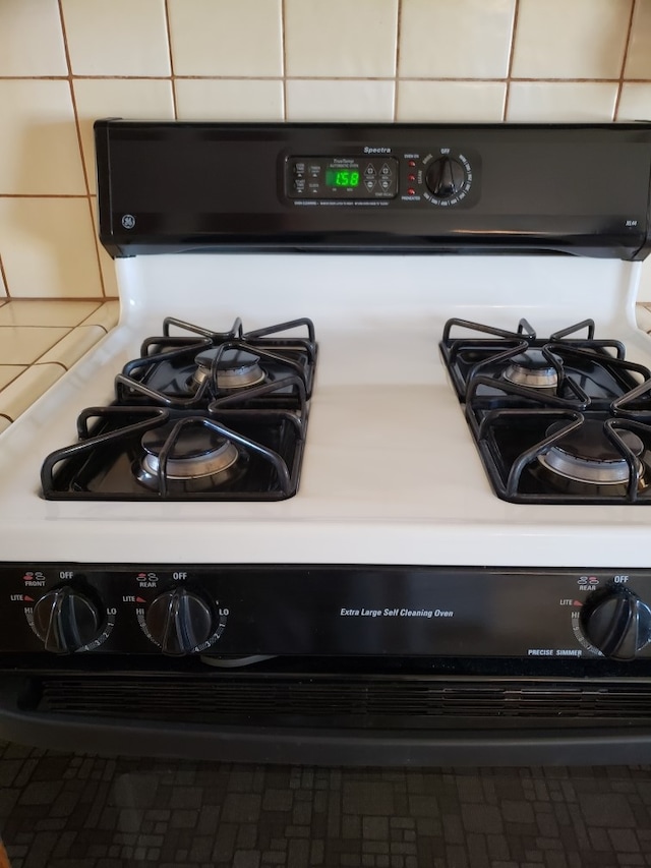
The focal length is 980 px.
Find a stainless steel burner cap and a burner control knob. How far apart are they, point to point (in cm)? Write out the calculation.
Stainless steel burner cap: at (591, 455), depth ≈ 93.0 cm
Burner control knob: at (66, 620), depth ≈ 86.1 cm
Difference across the image ≈ 50.2 cm
Depth difference = 93.0 − 86.1 = 6.9 cm
Total distance = √(difference across the image² + depth difference²) = √(50.2² + 6.9²) = 50.7 cm
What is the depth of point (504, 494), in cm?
89.1
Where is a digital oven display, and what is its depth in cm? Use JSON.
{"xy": [341, 177], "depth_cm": 122.3}
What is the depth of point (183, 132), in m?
1.216
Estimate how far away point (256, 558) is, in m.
0.861
